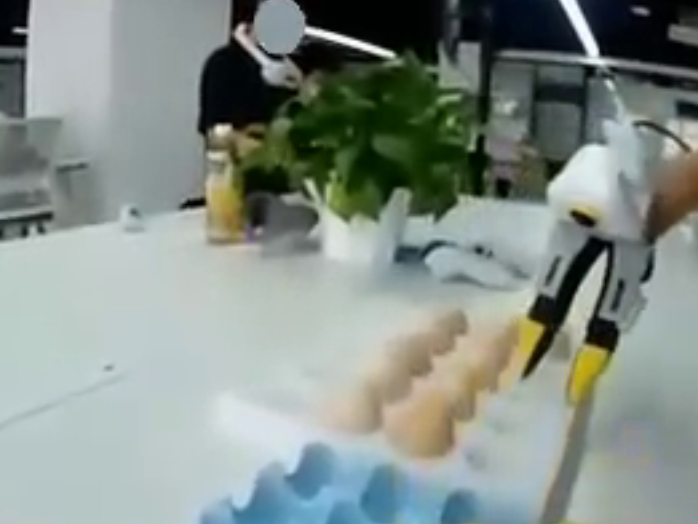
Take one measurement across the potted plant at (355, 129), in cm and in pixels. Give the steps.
Actual size ≈ 28.0 cm
Edges: (314, 84), (433, 214)
Apparent size = √((433 − 314)² + (214 − 84)²) = 176 px
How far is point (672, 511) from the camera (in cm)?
30.3
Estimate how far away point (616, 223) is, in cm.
35.7
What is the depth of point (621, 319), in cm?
37.5
